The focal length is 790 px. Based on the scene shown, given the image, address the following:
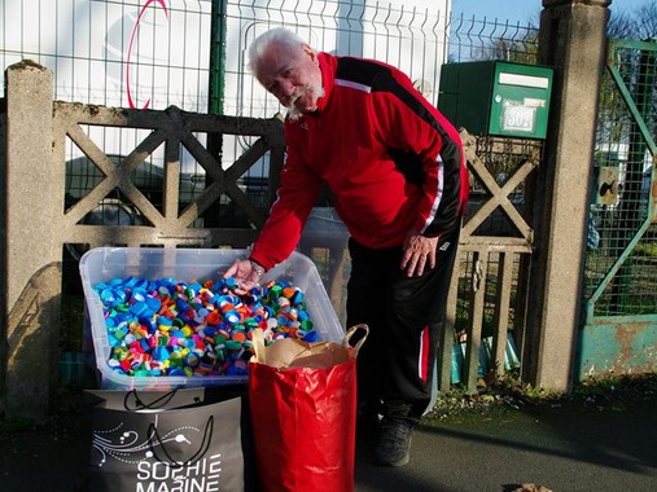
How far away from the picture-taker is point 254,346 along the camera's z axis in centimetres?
323

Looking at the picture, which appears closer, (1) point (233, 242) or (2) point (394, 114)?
(2) point (394, 114)

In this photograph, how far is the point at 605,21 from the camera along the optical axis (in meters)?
4.86

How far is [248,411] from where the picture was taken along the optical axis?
322cm

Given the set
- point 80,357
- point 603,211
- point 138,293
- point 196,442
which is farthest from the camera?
point 603,211

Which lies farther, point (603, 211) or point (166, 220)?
point (603, 211)

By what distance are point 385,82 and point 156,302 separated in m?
1.48

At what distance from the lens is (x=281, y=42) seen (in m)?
3.33

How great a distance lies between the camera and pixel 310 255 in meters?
4.74

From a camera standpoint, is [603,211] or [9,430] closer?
[9,430]

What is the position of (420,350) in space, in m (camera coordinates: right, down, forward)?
(0.46, 0.52, 3.98)

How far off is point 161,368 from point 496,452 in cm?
190

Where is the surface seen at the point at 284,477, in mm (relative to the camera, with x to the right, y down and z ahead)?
(-178, 933, 3191)

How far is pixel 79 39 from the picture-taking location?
6.83m

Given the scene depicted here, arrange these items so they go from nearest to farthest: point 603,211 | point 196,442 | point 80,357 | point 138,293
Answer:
1. point 196,442
2. point 138,293
3. point 80,357
4. point 603,211

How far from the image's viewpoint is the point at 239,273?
392 centimetres

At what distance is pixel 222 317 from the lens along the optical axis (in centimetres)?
372

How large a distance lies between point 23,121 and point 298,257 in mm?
1532

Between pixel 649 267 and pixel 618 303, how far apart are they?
1.36ft

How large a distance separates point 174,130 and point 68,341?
180cm

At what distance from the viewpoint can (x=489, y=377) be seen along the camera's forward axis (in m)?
5.10

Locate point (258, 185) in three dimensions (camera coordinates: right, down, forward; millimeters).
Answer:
(-461, -397, 5200)

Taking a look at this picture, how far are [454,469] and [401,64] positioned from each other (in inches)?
136
